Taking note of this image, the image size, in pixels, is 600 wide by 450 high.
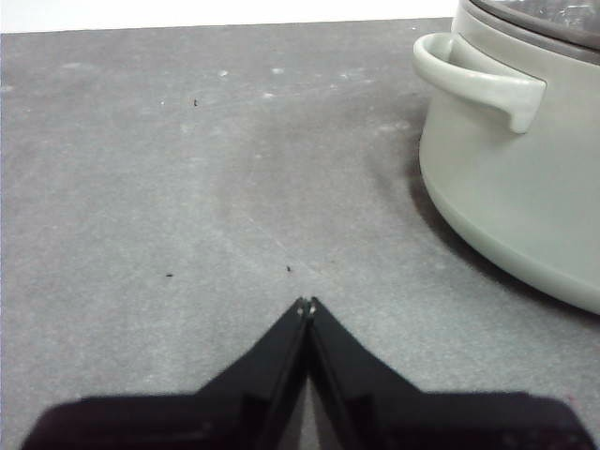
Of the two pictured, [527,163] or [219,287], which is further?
[219,287]

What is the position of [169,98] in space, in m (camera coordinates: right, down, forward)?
(-0.149, -0.137, 0.460)

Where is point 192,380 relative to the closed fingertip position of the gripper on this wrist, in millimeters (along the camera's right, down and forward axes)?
(-56, 48, 75)

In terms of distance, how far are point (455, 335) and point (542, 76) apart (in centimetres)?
13.3

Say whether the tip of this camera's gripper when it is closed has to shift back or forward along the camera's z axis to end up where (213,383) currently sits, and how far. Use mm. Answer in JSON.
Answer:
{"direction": "back", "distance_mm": 51}

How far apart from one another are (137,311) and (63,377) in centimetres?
4.7

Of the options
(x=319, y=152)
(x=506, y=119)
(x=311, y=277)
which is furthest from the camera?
(x=319, y=152)

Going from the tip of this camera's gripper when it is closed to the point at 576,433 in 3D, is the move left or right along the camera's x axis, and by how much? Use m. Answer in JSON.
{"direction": "right", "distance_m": 0.033}

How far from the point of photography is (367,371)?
3.39 inches

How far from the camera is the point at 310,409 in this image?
0.197 metres

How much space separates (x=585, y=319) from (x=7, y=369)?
1.003 feet

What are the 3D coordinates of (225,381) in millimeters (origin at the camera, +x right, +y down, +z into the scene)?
(-16, 30, 83)

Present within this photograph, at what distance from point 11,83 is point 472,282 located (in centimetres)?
53.8

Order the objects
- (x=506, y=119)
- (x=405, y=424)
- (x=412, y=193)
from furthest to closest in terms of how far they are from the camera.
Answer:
(x=412, y=193), (x=506, y=119), (x=405, y=424)

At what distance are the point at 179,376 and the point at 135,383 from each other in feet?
0.068

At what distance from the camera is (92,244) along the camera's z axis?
281 millimetres

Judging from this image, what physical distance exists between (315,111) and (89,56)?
338 millimetres

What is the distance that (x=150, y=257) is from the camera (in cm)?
27.2

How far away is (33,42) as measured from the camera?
0.614 meters

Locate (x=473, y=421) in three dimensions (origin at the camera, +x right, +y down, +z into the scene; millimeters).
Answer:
(21, 24, 53)

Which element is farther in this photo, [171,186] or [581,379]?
[171,186]

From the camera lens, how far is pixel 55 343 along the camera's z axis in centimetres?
22.4

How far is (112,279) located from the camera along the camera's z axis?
258mm

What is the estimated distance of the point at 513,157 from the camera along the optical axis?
8.31 inches

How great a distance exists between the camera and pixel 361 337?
0.228 m

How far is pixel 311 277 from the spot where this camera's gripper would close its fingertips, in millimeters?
128
